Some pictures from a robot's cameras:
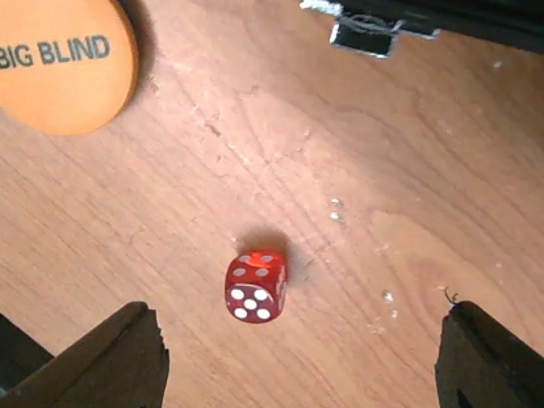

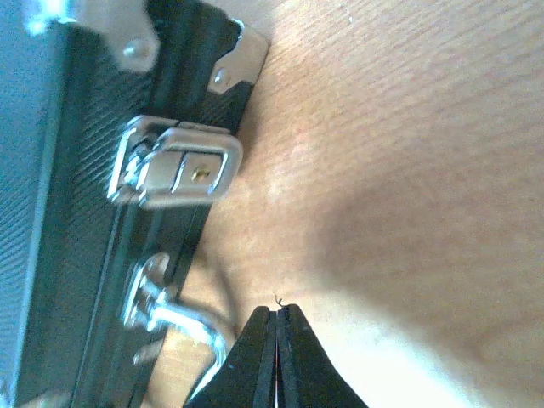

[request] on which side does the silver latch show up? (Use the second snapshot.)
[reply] left
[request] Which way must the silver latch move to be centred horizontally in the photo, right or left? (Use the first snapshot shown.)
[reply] left
